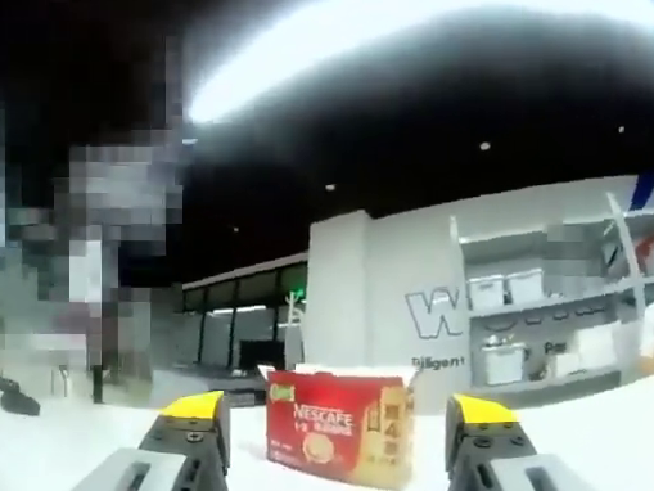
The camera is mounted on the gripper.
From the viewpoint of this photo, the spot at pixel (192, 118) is 1865 mm away.
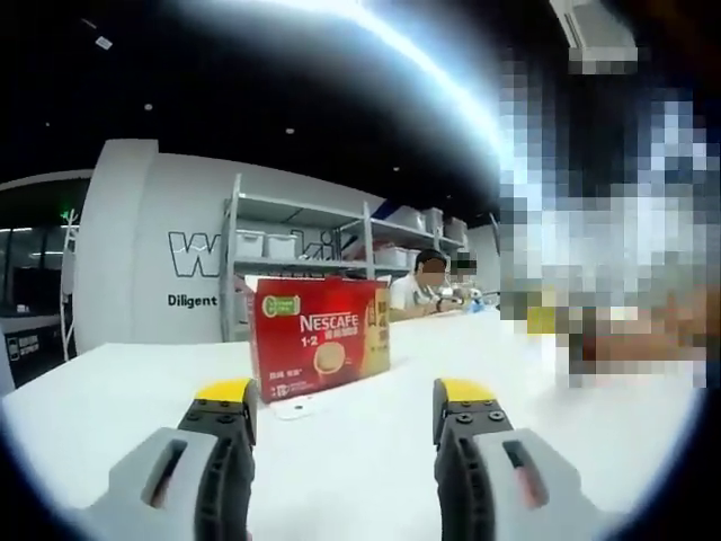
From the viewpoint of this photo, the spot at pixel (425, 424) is 208 mm away.
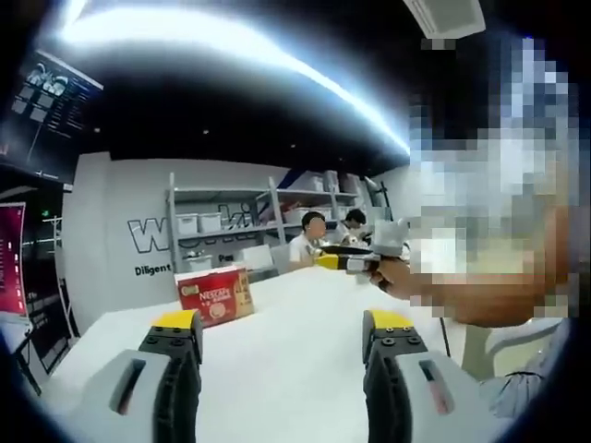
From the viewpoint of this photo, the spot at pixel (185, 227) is 2028 mm away.
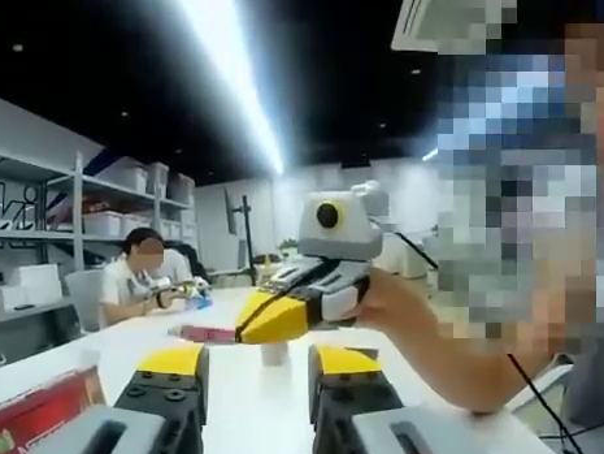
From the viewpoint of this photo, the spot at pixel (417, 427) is 54 mm away.
